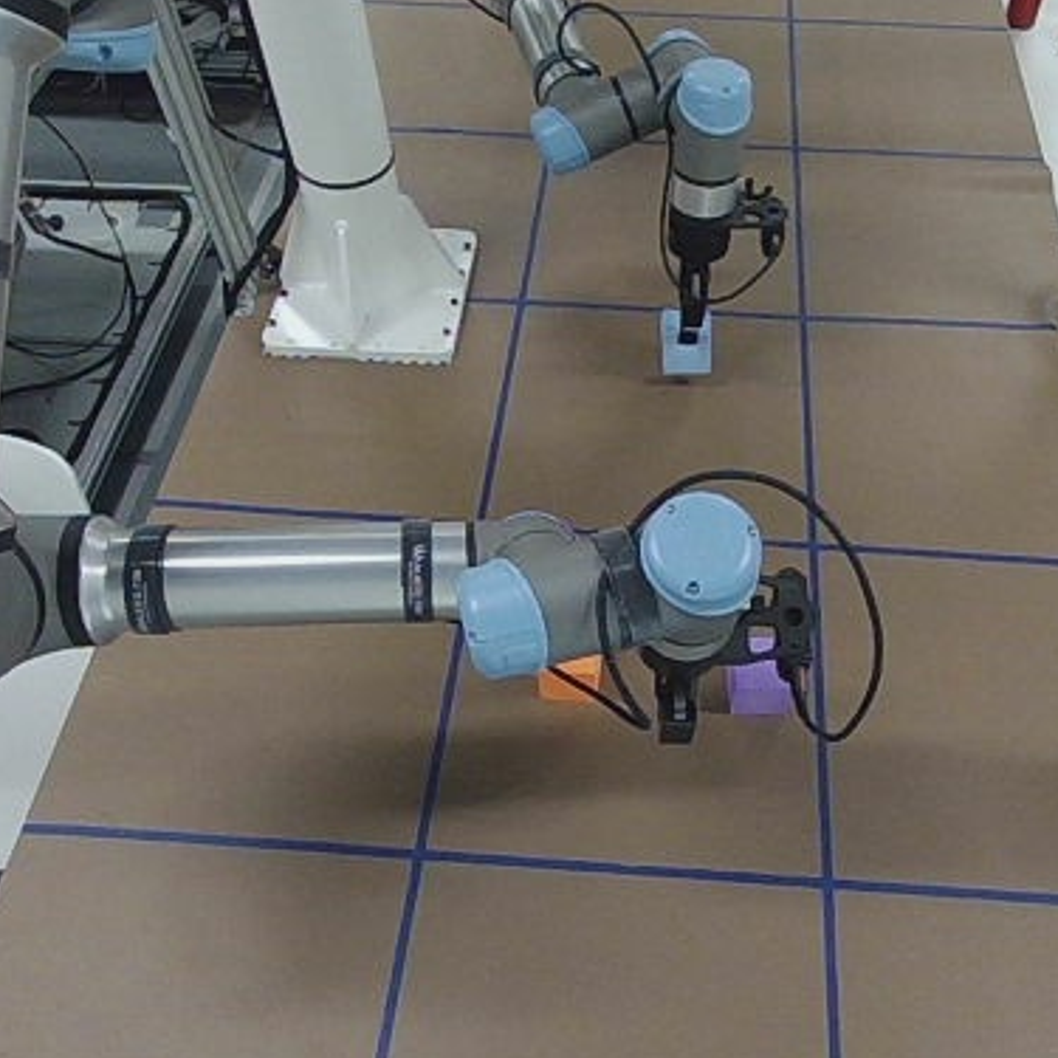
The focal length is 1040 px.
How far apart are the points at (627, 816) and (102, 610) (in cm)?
53.2
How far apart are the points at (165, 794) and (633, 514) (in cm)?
59.6
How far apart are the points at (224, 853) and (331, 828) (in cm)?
10.4
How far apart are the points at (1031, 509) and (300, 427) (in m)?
0.920
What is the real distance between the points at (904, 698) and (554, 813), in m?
0.394
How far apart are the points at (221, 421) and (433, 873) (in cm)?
67.5
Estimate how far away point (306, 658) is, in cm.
114.5
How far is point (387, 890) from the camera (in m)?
1.002
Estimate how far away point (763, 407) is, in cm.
136.1
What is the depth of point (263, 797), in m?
1.054
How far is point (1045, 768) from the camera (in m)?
1.071
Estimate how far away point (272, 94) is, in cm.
118.7
